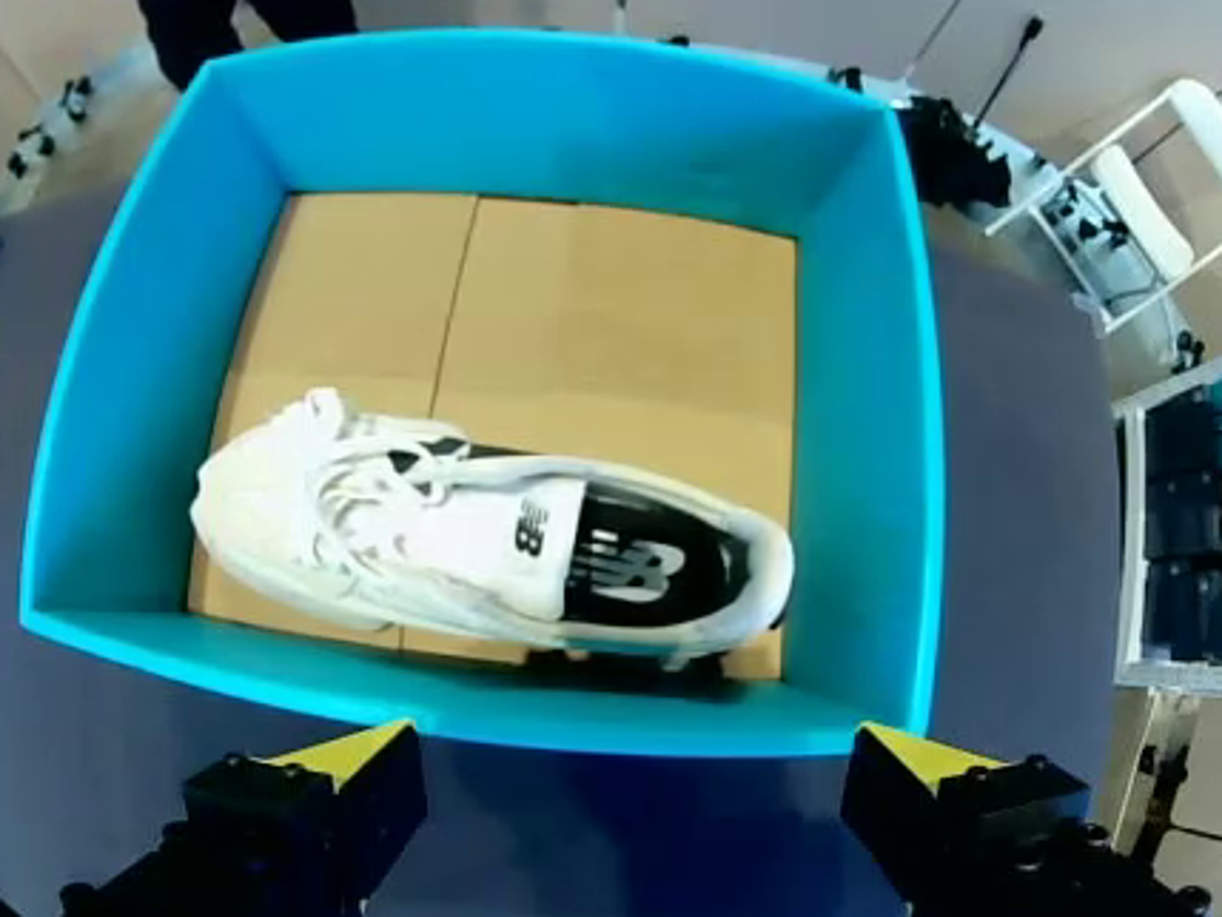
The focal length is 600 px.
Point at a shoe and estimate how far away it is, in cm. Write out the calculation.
Pixel: (366, 519)
Opposite edges: (468, 636), (514, 454)
Span in pixels = √((514 - 468)² + (636 - 454)²) = 188 px
Real span ≈ 7.1 cm
Distance = focal length · real span / span in pixels = 600 · 7.1 / 188 = 22.7 cm
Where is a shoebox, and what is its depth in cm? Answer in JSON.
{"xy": [588, 126], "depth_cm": 27.6}
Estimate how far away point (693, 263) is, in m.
0.352
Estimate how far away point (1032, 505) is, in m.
0.371
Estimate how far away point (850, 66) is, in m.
1.265
